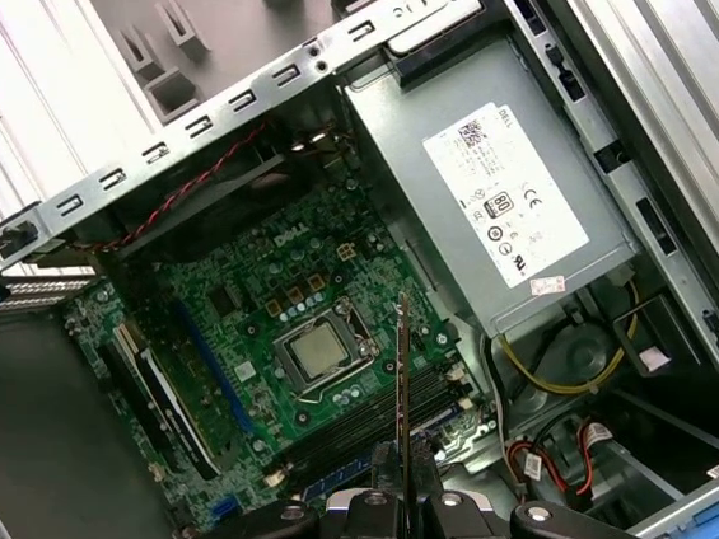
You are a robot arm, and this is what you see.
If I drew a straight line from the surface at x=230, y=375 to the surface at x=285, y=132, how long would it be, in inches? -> 7.8 inches
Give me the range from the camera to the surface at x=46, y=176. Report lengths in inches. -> 15.5 inches
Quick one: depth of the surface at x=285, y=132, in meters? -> 0.260 meters
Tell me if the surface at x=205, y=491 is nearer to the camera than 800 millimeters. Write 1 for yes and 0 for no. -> 1
